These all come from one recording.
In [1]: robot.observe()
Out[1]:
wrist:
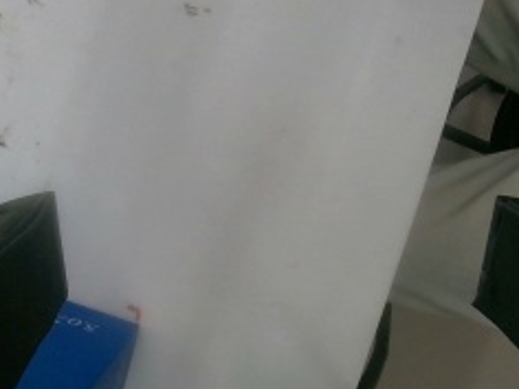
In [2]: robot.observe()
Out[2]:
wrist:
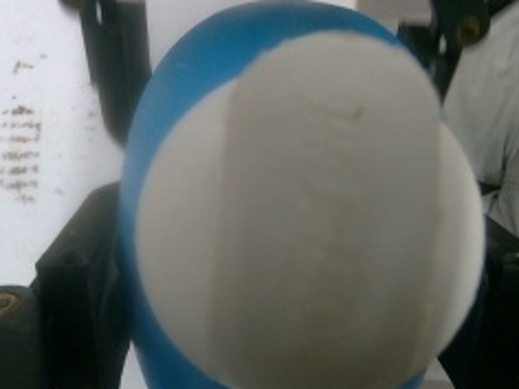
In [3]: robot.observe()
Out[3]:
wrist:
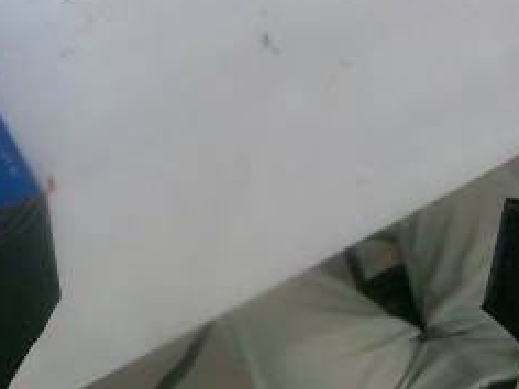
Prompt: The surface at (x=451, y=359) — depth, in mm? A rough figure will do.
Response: 516 millimetres

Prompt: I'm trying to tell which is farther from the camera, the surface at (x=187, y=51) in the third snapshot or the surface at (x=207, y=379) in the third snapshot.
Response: the surface at (x=207, y=379) in the third snapshot

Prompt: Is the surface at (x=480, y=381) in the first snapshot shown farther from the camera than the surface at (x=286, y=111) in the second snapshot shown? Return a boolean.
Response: true

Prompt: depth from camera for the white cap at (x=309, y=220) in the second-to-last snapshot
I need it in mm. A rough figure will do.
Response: 65 millimetres

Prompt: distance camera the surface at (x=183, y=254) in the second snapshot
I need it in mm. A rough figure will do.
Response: 66 millimetres

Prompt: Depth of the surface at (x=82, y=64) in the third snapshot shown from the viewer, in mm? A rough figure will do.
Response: 331 millimetres

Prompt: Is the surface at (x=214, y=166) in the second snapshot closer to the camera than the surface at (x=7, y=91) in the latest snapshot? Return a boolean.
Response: true

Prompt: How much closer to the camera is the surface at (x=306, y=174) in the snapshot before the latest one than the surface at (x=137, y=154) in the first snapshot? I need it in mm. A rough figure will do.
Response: 226 millimetres

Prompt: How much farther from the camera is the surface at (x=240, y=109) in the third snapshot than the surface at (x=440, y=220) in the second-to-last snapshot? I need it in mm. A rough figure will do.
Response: 277 millimetres

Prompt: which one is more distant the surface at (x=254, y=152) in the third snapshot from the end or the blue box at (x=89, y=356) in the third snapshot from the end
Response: the surface at (x=254, y=152) in the third snapshot from the end

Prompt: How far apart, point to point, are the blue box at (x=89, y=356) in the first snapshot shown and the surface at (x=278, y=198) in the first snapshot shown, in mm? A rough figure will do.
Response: 138 millimetres

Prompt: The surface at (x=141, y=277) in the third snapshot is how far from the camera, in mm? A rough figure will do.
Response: 351 millimetres

